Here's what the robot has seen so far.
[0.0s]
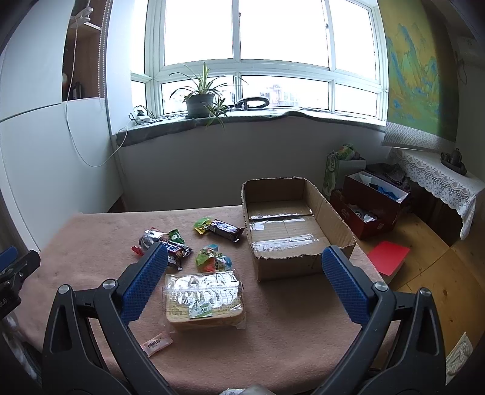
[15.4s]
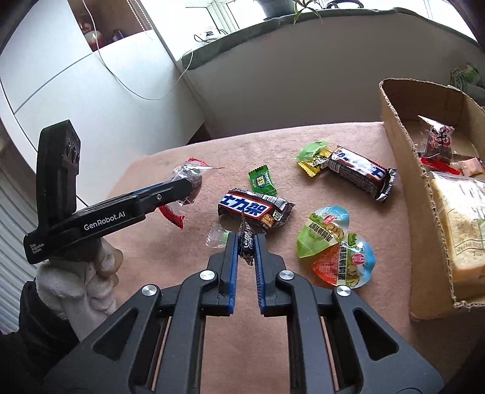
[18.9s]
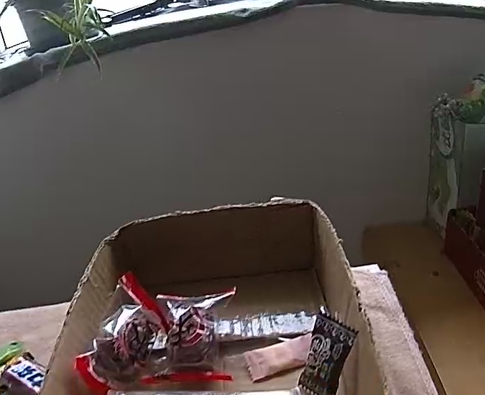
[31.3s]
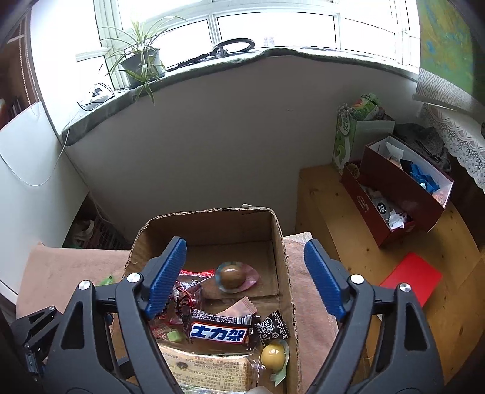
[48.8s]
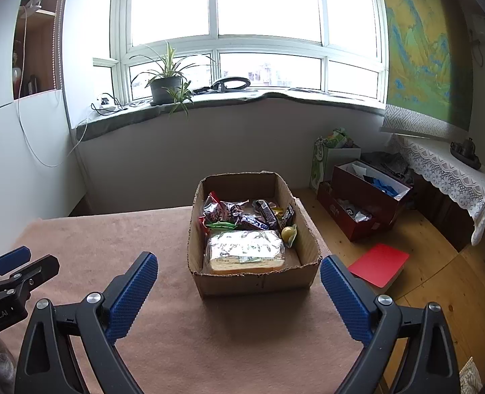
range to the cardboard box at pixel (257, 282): 9 inches
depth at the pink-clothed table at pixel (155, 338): 8 inches
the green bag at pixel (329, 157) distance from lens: 32 inches
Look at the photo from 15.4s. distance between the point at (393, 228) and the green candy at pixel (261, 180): 6 inches
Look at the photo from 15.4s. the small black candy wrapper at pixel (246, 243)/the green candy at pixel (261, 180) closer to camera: the small black candy wrapper
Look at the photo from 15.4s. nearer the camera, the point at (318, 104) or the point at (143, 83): the point at (143, 83)
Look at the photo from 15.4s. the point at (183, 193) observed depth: 7 inches
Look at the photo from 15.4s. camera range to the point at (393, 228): 5 inches
